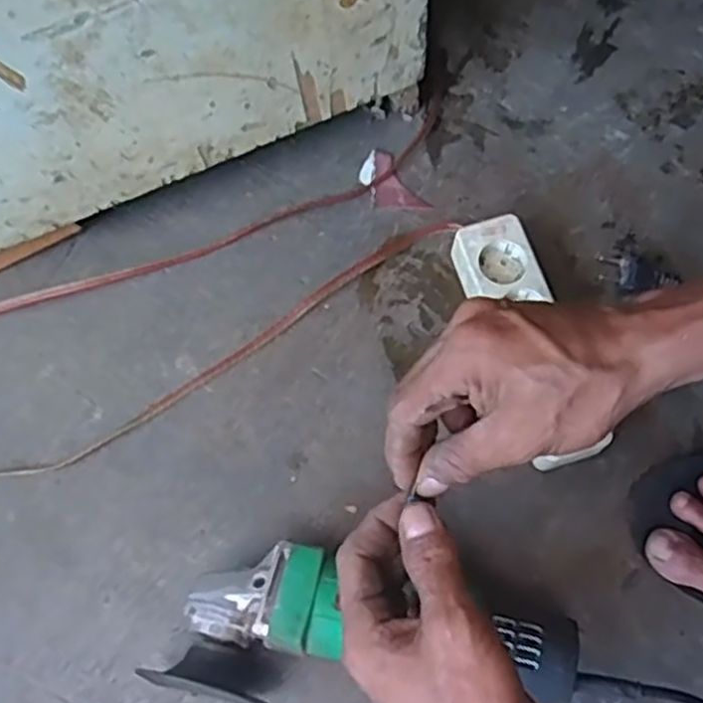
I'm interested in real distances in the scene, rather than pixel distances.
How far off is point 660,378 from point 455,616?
139 mm

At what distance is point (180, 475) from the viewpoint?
1.916ft

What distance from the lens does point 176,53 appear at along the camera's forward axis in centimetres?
48.8

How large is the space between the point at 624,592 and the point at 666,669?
5.8cm

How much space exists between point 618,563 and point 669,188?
1.092ft

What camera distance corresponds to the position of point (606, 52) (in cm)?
71.5

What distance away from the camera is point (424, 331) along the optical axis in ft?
2.019

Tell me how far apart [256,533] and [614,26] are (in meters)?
0.592

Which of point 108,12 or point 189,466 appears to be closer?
point 108,12

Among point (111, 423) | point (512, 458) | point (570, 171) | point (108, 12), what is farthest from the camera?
point (570, 171)

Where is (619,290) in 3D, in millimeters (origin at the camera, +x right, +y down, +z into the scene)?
(222, -50, 603)

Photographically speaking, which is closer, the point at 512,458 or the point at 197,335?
the point at 512,458

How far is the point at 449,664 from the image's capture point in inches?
12.66

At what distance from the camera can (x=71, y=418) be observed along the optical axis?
0.598 m

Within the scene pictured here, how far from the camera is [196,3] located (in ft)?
1.501

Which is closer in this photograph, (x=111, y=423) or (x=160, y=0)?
(x=160, y=0)

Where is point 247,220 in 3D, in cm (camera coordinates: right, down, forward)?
(-9.1, -11.6, 65.7)

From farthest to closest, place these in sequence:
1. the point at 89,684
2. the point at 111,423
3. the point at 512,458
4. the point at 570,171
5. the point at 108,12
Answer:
1. the point at 570,171
2. the point at 111,423
3. the point at 89,684
4. the point at 108,12
5. the point at 512,458

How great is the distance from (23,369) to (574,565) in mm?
456

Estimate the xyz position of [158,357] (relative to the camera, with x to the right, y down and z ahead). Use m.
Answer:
(-0.156, 0.004, 0.615)

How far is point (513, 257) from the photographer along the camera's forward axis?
1.972 ft

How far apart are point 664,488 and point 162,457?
15.02 inches

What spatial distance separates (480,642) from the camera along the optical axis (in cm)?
32.4
